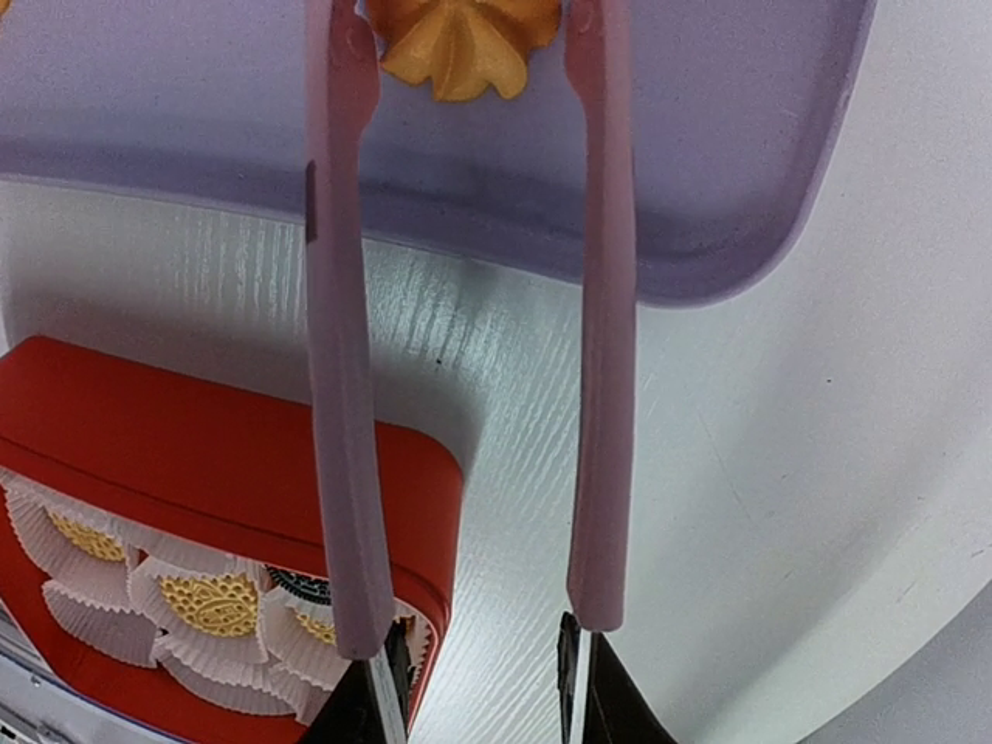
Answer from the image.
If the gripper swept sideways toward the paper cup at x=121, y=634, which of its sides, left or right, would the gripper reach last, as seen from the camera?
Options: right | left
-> left
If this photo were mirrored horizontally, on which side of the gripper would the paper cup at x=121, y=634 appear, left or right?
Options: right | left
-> right
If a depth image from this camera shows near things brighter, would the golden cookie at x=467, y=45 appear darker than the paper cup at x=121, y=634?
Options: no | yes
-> no
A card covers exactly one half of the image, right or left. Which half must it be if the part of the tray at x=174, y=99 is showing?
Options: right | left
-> right
